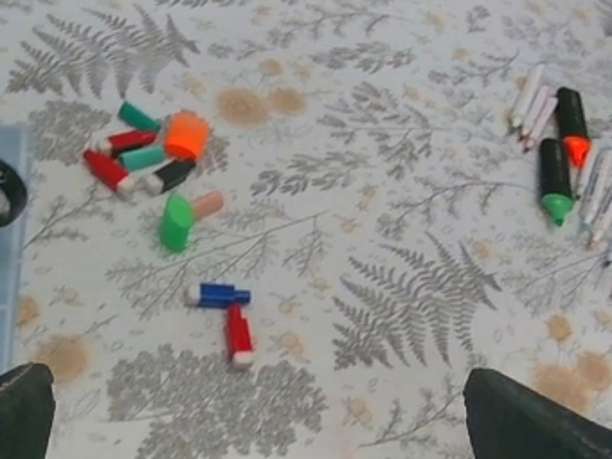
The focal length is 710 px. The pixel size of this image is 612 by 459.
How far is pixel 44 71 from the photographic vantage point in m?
0.52

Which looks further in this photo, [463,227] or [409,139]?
[409,139]

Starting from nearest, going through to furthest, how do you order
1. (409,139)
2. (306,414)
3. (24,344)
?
1. (24,344)
2. (306,414)
3. (409,139)

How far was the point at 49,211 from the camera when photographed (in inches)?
17.65

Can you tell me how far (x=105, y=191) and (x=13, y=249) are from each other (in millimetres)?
75

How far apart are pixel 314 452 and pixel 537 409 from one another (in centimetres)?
31.4

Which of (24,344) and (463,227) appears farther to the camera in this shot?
(463,227)

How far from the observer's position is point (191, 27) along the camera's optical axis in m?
0.59

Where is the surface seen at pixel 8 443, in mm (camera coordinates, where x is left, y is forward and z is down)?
(53, 119, 38)

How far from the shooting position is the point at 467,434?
0.45 meters

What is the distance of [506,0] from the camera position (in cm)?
76.5

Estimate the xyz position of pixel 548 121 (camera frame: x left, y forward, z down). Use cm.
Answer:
(-21.8, 66.3, -9.6)

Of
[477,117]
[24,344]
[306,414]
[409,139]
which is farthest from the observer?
[477,117]

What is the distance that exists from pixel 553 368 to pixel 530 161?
0.20 m

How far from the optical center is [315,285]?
0.48 meters

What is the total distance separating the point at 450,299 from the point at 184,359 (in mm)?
201

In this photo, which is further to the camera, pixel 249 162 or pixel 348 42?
pixel 348 42

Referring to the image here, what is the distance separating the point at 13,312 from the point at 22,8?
267mm

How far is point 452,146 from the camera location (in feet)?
1.99

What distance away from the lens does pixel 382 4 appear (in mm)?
694

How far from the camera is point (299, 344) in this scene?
1.474 ft

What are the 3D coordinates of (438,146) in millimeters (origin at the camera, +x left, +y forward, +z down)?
(-109, 601, -67)

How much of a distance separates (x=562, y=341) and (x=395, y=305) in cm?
13.2
